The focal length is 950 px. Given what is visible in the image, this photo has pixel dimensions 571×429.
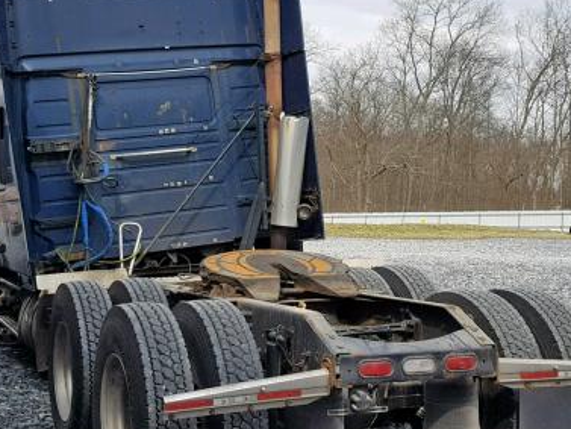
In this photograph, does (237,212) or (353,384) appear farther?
(237,212)

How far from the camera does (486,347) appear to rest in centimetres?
438

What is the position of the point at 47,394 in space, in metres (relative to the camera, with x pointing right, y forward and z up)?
(-1.84, 7.33, -1.39)

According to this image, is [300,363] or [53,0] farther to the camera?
[53,0]

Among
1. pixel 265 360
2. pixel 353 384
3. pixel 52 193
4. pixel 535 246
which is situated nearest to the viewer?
pixel 353 384

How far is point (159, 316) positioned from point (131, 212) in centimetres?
266

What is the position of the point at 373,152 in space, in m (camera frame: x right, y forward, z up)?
(4.56, 49.85, 3.23)

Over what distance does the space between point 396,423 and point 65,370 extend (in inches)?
83.2

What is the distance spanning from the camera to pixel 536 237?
31.4 metres

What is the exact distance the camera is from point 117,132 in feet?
23.3

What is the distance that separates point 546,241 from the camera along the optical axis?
28.5 m

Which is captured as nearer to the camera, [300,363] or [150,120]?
[300,363]

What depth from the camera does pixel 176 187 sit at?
7.28 meters

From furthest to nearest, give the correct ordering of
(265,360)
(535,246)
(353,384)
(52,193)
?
(535,246) > (52,193) > (265,360) > (353,384)

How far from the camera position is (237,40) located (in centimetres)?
747

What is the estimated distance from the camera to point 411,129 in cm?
5218

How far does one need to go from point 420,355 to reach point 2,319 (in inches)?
236

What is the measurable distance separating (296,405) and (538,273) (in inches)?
567

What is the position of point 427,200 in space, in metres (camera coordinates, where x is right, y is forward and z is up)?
(7.80, 52.75, 0.75)

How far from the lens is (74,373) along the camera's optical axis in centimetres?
553

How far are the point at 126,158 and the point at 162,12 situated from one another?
3.95 ft

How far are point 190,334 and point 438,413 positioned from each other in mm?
1232

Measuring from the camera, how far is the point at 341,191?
50.9m
